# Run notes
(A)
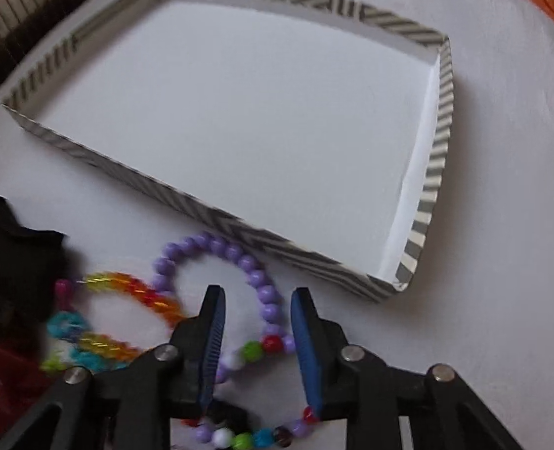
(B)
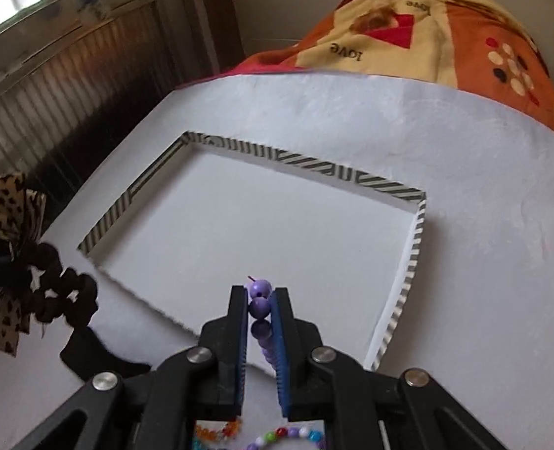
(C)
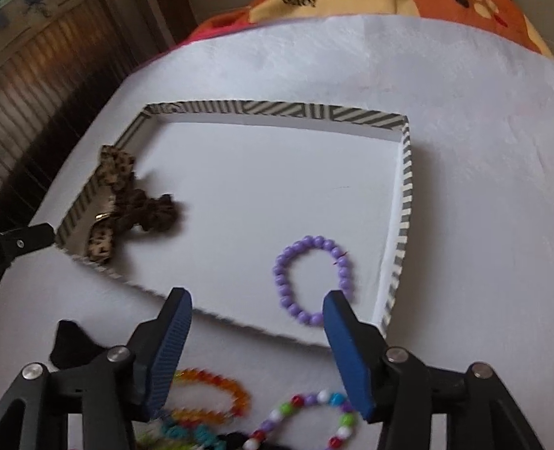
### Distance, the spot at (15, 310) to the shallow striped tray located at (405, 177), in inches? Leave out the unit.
18.0

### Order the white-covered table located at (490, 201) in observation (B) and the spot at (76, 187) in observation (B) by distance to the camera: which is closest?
white-covered table located at (490, 201) in observation (B)

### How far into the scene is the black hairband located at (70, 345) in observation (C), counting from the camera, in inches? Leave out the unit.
7.8

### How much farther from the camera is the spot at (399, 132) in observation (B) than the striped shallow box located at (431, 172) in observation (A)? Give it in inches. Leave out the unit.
8.5

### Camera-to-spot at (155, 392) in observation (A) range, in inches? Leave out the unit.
2.4

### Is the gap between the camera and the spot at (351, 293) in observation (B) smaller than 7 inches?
No

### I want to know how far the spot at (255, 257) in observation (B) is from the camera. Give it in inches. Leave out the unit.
12.1

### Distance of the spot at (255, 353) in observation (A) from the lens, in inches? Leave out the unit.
4.9

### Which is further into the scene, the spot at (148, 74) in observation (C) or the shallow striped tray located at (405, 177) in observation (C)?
spot at (148, 74) in observation (C)

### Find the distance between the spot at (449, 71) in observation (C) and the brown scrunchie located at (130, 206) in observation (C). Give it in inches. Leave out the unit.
15.9

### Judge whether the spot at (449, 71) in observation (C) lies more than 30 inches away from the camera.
No

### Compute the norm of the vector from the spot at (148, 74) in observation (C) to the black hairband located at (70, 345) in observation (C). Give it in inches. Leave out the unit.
17.2

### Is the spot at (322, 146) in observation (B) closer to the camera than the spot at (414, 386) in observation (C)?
No

